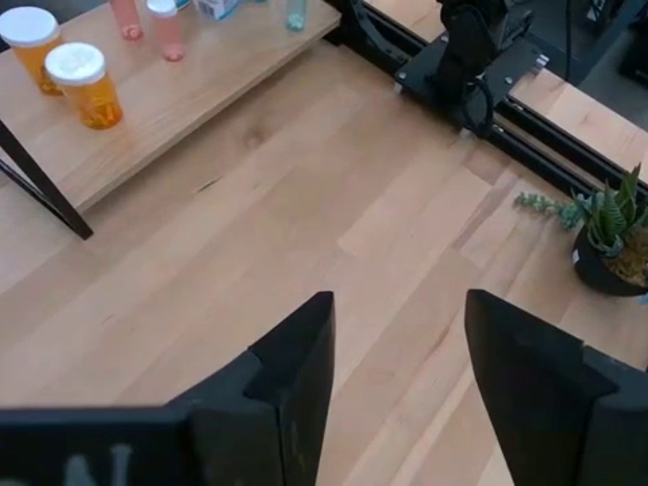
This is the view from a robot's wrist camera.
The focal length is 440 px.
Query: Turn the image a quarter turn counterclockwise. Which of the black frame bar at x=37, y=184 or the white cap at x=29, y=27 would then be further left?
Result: the white cap
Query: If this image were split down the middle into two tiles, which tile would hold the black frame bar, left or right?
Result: left
